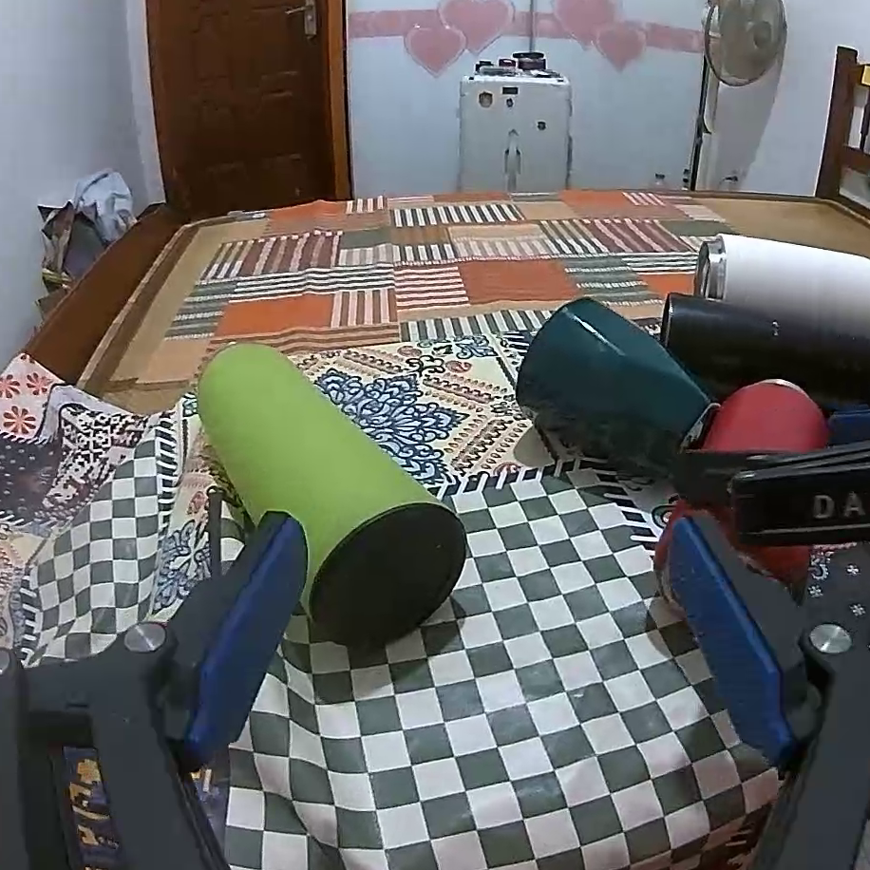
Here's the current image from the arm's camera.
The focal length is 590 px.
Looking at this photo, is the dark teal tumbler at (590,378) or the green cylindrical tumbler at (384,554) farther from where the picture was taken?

The dark teal tumbler.

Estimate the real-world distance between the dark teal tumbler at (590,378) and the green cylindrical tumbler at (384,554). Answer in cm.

13.2 cm.

